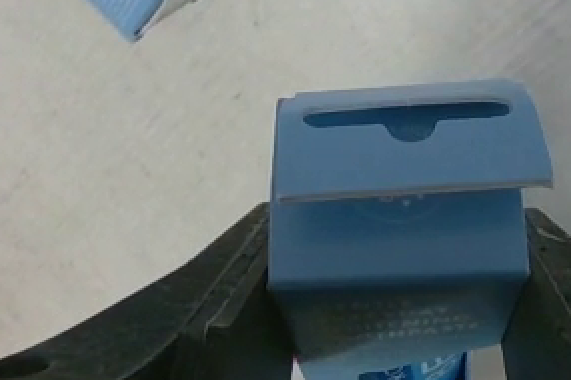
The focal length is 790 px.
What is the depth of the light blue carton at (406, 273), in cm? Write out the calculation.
Real size ~ 3.5 cm
Endpoints: (271, 273), (527, 273)
Size in the image = 527 - 271 = 256 px
Distance from the camera = focal length * real size / size in the image = 790 * 3.5 / 256 = 10.8 cm
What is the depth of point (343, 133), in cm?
11.0
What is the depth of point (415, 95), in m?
0.12
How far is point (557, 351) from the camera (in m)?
0.09
